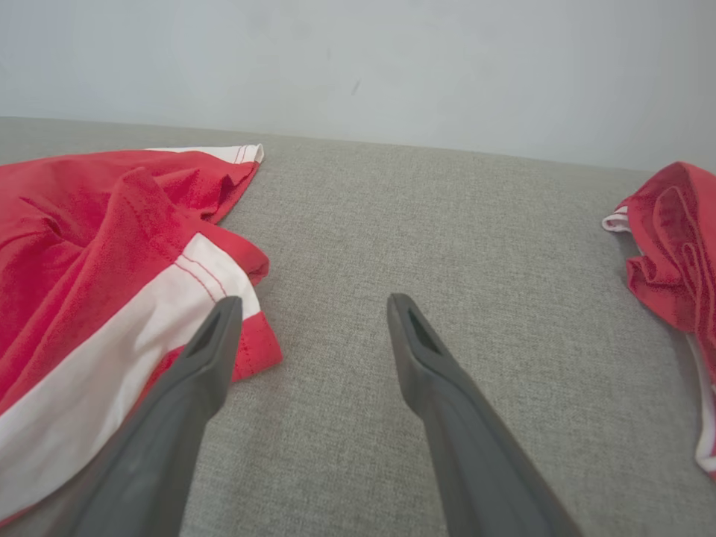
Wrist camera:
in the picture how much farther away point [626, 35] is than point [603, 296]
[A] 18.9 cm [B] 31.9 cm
A
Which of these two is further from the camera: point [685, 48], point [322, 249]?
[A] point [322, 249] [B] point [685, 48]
B
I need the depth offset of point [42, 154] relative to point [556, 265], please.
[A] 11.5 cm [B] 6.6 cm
A
